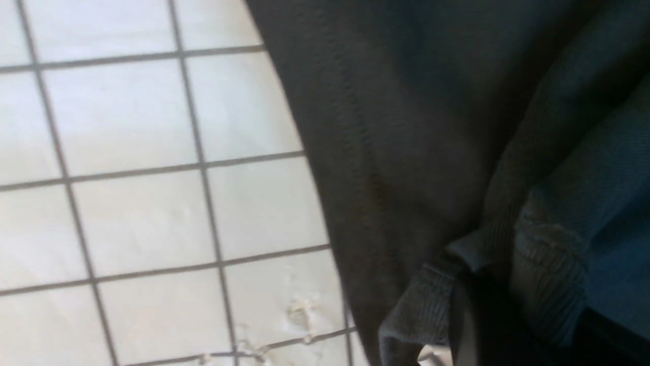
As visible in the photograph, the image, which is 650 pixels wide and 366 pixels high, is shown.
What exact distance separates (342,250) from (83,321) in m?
0.103

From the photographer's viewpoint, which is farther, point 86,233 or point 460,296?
point 86,233

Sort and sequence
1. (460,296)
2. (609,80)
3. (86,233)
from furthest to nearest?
(86,233) > (609,80) > (460,296)

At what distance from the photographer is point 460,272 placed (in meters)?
0.136

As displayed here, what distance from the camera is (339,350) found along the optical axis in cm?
19.6

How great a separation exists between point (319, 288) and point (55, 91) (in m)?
0.120

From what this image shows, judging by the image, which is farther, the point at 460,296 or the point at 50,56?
the point at 50,56

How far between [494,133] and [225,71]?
98 mm

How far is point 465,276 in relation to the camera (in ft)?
0.372

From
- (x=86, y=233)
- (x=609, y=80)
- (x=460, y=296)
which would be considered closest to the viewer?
(x=460, y=296)

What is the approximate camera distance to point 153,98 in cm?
16.1

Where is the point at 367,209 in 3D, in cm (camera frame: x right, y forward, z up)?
(1.5, 16.8, -0.8)

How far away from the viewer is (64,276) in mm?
171

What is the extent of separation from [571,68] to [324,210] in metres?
0.096

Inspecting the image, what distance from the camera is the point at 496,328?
0.088 m

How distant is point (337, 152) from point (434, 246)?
5.0cm

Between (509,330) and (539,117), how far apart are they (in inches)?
3.40

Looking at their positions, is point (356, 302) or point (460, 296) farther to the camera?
point (356, 302)

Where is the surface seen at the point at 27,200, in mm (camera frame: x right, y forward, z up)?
(-106, 163, -4)

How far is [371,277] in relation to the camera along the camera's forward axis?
0.173 meters

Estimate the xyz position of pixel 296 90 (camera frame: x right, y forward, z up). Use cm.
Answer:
(-1.1, 16.4, 3.5)

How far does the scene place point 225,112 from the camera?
16.6cm

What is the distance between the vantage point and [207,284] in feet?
0.592
